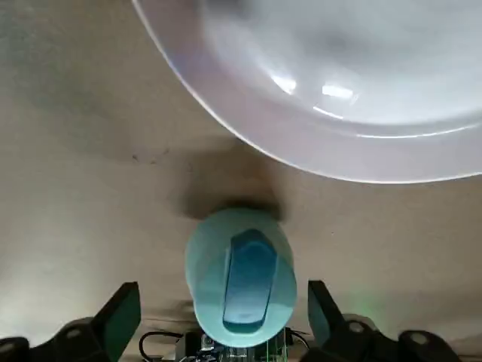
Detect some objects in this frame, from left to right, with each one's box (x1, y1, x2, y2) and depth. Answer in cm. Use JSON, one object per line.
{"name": "white plate", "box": [135, 0, 482, 183], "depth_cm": 10.9}
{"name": "light blue bottle", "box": [185, 208, 297, 348], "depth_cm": 13.4}

